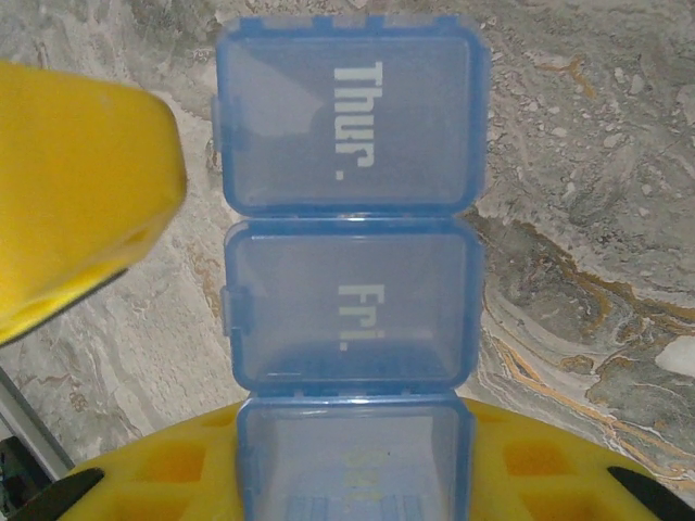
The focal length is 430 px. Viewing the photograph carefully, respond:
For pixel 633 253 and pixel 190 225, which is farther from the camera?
pixel 190 225

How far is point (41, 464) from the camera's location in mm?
361

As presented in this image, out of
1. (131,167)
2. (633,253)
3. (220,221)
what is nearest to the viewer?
(131,167)

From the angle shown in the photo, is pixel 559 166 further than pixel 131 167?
Yes

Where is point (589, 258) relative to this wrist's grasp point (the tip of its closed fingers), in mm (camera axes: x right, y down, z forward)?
(78, -36, 45)

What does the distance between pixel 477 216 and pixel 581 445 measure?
99mm

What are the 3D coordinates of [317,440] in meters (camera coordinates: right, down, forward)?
(-0.005, 0.029, 0.069)

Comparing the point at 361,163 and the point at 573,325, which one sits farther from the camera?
the point at 573,325

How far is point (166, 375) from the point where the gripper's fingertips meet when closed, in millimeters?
204

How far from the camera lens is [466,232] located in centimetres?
6.3

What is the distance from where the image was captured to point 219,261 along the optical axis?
227 mm

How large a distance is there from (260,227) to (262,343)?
1.8 centimetres

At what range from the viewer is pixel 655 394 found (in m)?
0.132

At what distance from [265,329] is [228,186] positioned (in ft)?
0.074

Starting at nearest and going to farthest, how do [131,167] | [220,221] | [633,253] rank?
1. [131,167]
2. [633,253]
3. [220,221]

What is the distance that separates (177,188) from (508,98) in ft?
0.413

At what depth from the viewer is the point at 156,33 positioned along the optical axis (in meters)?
0.241

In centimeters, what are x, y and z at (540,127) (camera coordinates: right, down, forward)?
(6.5, -4.5, 14.3)

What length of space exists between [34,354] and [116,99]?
0.386m

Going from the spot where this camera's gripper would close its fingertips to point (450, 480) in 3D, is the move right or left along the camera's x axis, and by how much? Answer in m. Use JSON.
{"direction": "right", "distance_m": 0.017}

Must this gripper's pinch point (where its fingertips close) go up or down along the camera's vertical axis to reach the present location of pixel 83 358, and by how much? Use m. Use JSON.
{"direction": "down", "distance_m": 0.037}

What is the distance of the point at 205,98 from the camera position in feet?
0.735

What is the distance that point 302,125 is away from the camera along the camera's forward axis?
2.39 inches

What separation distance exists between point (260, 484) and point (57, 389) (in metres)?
0.343

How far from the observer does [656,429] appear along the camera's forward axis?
0.132 metres

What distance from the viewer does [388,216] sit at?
0.063 meters

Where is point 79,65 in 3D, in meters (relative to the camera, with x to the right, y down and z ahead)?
(-0.182, -0.132, 0.283)
